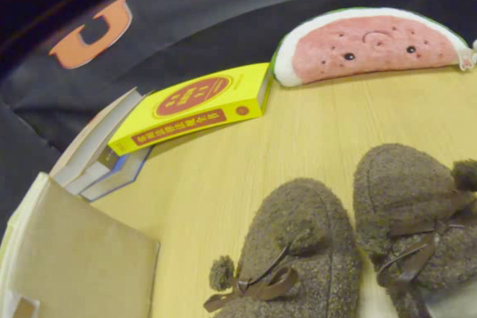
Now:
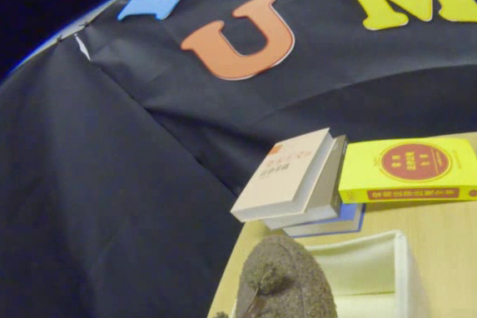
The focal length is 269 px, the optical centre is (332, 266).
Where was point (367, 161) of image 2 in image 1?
[148, 107]
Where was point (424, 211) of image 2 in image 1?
[189, 146]
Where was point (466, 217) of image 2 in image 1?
[232, 141]
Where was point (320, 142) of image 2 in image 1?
[119, 101]
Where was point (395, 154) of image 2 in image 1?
[178, 93]
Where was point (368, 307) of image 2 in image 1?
hidden
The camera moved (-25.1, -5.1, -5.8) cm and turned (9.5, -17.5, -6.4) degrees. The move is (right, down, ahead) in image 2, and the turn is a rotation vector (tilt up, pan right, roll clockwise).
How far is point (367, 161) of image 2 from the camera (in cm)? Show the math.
Match in image 1: (148, 107)
Lens distortion: too large to triangulate
Estimated depth ≈ 49.5 cm
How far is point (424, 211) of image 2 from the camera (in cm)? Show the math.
Match in image 1: (189, 146)
Lens distortion: too large to triangulate
Estimated depth ≈ 46.3 cm
